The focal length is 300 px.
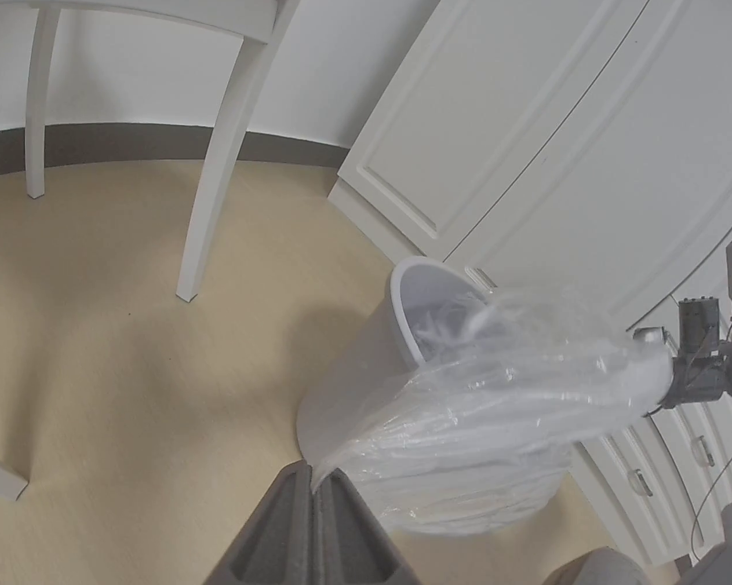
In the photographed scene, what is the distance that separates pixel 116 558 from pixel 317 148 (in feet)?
3.75

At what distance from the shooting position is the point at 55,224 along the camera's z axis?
323 mm

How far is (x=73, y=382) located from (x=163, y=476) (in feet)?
0.50

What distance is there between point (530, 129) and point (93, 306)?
2.786 ft

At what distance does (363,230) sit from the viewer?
2.885ft

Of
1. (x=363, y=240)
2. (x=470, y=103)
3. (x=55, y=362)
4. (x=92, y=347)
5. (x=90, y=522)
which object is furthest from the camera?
(x=363, y=240)

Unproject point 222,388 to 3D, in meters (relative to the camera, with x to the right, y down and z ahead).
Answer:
(-0.181, 0.123, 0.343)

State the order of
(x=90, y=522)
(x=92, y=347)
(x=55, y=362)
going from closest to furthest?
(x=90, y=522) < (x=55, y=362) < (x=92, y=347)

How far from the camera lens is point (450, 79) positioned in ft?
2.06

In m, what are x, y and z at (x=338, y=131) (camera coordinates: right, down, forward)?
(-0.081, -0.581, 1.013)

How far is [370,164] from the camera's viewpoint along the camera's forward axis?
31.42 inches

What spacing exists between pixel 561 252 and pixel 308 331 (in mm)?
555

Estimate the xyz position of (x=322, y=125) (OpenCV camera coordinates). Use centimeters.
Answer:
(-12.9, -56.2, 93.7)

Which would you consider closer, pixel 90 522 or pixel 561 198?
pixel 90 522

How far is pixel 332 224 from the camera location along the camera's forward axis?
816 millimetres

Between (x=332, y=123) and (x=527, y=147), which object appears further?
(x=332, y=123)

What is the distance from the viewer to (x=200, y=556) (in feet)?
0.66

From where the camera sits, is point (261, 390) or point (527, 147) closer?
point (261, 390)

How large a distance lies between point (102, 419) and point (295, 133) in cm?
92.2

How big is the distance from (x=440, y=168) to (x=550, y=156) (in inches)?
9.78

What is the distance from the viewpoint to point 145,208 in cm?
46.9

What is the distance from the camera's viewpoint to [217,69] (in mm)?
540

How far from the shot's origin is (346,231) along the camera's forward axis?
2.724ft
